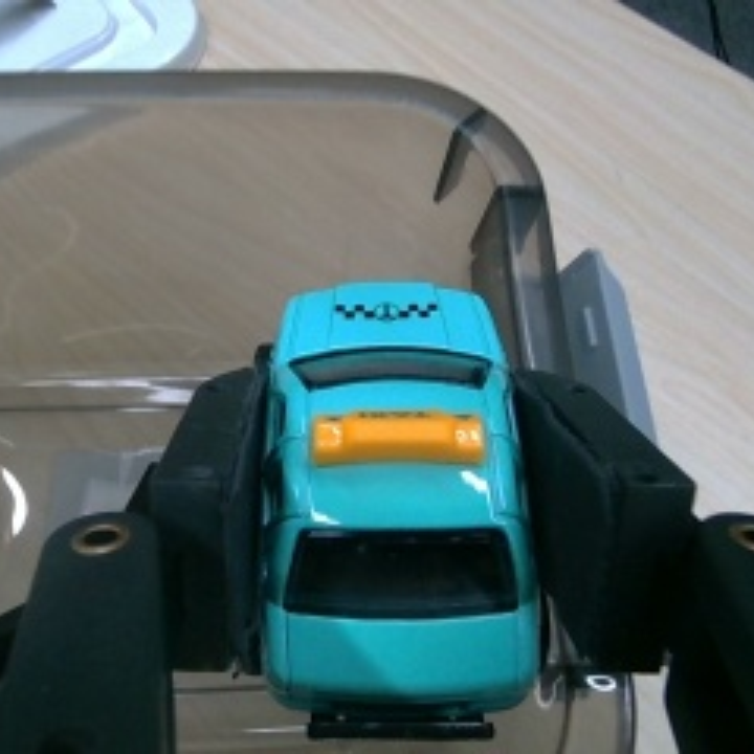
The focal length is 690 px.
Would the teal toy taxi go between two walls 6 centimetres apart? Reply YES or NO. YES
